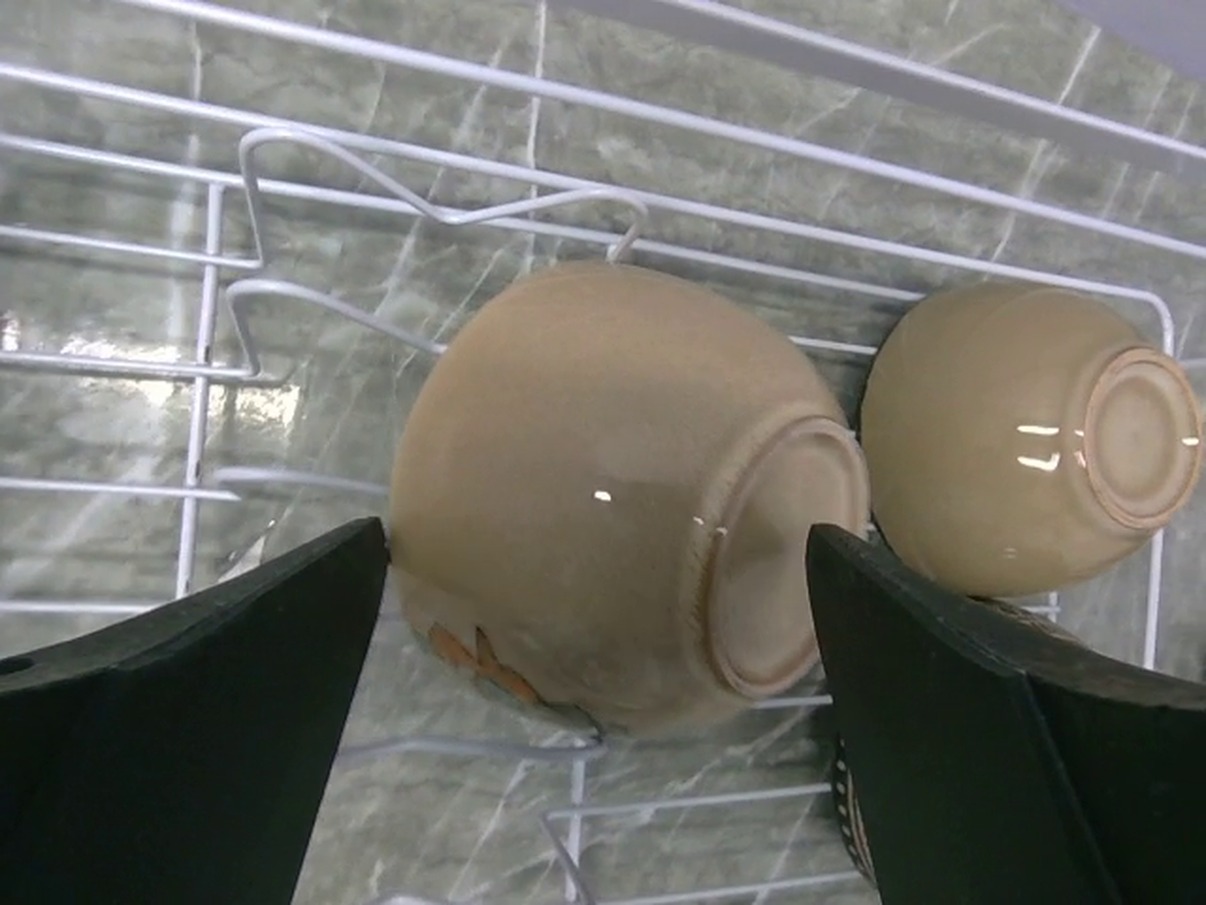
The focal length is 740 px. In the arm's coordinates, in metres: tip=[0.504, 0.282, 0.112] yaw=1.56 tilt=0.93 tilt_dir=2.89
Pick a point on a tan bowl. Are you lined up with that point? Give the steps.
Tan bowl: pixel (603, 500)
Going straight down, the gripper lands at: (591, 540)
Gap right in the image ≈ -0.002 m
Gap up in the image ≈ 0.009 m
Image right, in the arm's axes = (cos(yaw), sin(yaw)) = (cos(1.56), sin(1.56)) = (0.011, 1.000)
Image up, in the arm's axes = (-sin(yaw), cos(yaw)) = (-1.000, 0.011)
Move = gap right × image right + gap up × image up = -0.002 × (0.011, 1.000) + 0.009 × (-1.000, 0.011) = (-0.009, -0.002) m
Goal = tip + move = (0.504, 0.282) + (-0.009, -0.002) = (0.495, 0.280) m
Length of the move = √((-0.009)² + (-0.002)²) = 0.009 m
Lined up (within 0.02 m)? 0.009 < 0.02, so yes
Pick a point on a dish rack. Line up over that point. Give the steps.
Dish rack: pixel (343, 195)
Going straight down, the gripper lands at: (591, 540)
Gap right in the image ≈ -0.053 m
Gap up in the image ≈ 0.095 m
Image right, in the arm's axes = (cos(yaw), sin(yaw)) = (cos(1.56), sin(1.56)) = (0.011, 1.000)
Image up, in the arm's axes = (-sin(yaw), cos(yaw)) = (-1.000, 0.011)
Move = gap right × image right + gap up × image up = -0.053 × (0.011, 1.000) + 0.095 × (-1.000, 0.011) = (-0.096, -0.052) m
Goal = tip + move = (0.504, 0.282) + (-0.096, -0.052) = (0.408, 0.230) m
Length of the move = √((-0.096)² + (-0.052)²) = 0.109 m
Lined up before moving (within 0.02 m)? 0.109 ≥ 0.02, so no
